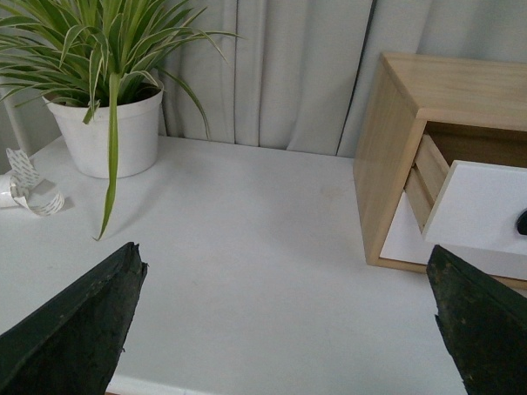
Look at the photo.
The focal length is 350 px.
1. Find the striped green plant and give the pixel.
101,38
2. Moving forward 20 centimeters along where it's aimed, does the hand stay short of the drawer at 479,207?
No
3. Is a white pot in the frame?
Yes
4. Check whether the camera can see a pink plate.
No
